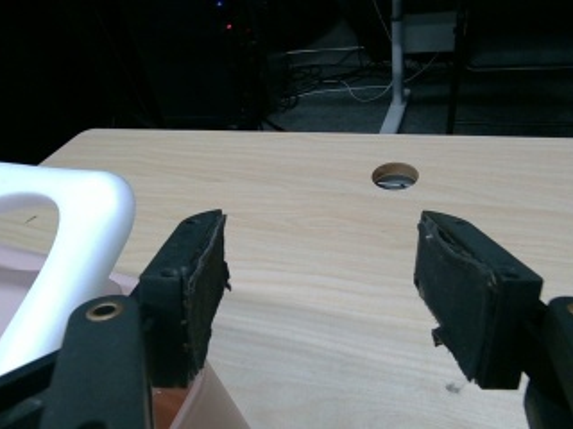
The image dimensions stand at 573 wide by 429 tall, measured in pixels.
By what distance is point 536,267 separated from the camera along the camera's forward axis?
30.8 cm

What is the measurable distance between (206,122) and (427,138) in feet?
4.623

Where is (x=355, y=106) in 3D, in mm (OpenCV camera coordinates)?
(323, -507, 1818)

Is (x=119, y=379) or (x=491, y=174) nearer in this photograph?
(x=119, y=379)

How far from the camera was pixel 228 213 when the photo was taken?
434 millimetres

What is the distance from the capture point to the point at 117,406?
5.0 centimetres

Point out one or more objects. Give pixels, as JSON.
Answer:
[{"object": "handle", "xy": [61, 242]}]

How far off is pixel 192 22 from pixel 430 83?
1.112 metres

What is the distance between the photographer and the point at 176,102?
5.545 ft

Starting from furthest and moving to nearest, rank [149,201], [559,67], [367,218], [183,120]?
[183,120], [559,67], [149,201], [367,218]

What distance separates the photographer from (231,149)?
0.536m

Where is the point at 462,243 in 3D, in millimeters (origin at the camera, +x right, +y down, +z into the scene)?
(37, 6, 82)

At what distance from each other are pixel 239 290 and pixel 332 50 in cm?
208.8

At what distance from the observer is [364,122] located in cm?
169.5

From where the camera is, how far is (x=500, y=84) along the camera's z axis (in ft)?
5.628

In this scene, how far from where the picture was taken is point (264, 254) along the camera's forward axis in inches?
14.83

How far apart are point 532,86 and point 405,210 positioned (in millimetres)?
1676

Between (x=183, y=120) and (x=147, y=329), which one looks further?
(x=183, y=120)
